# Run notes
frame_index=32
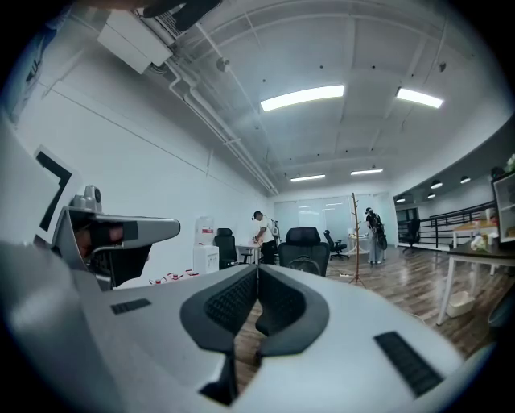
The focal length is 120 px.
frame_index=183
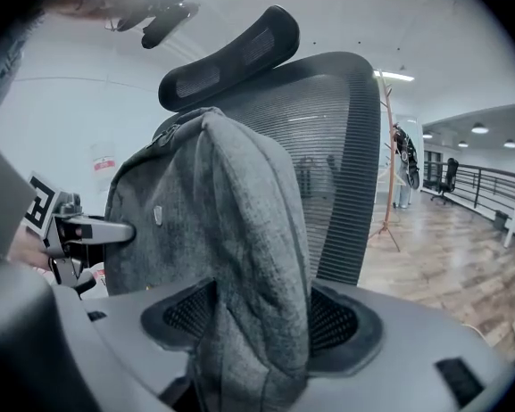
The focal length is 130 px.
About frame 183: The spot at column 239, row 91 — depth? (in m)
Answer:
0.22
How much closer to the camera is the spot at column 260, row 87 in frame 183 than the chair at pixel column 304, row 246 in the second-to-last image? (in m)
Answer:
0.91
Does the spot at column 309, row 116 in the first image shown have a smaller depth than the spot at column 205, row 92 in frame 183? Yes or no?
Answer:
no
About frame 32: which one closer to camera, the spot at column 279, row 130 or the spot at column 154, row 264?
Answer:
spot at column 154, row 264
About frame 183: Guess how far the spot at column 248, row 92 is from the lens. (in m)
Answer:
0.22
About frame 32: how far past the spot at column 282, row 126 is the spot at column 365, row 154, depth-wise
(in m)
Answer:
0.53
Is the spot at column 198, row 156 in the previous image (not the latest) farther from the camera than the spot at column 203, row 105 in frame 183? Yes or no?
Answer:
yes
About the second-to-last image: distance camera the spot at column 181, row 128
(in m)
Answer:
1.56
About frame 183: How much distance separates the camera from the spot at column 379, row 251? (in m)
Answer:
0.99
